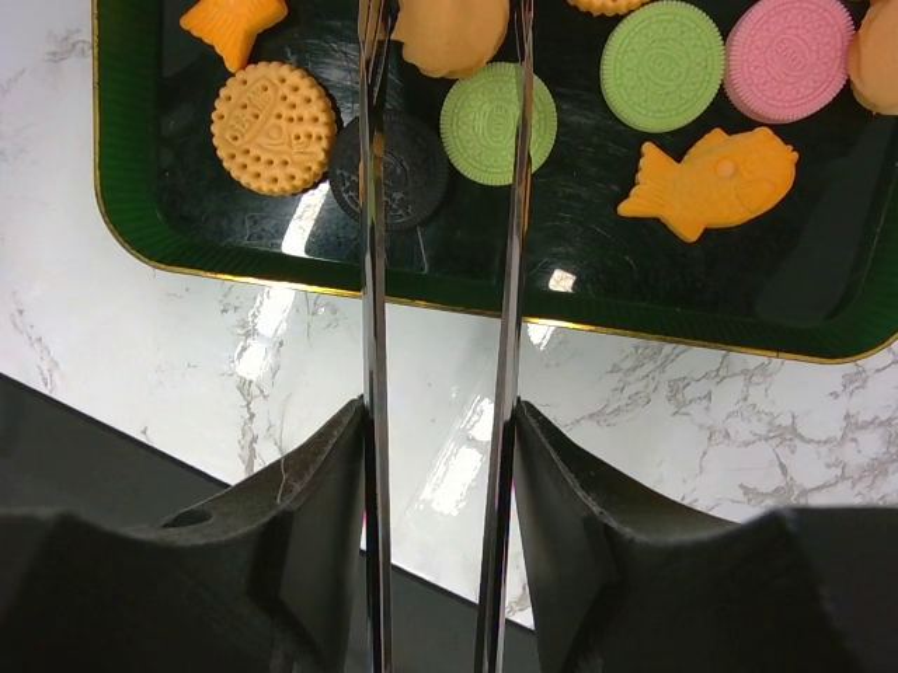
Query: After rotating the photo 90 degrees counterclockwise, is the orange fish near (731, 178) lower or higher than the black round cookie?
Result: Higher.
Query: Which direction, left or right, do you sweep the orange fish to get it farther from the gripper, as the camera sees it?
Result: Right.
